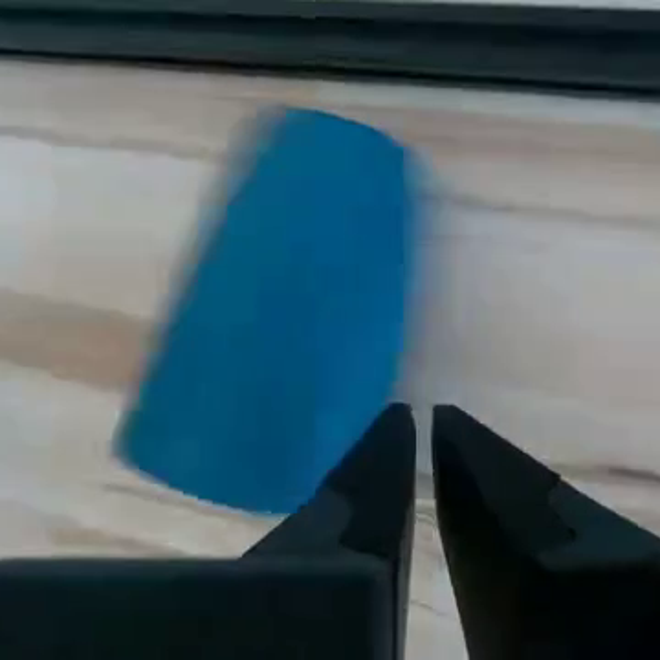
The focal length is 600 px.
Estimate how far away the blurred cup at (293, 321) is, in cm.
17.0
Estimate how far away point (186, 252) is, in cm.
23.6
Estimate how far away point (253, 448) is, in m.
0.159
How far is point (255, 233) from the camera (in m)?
0.168
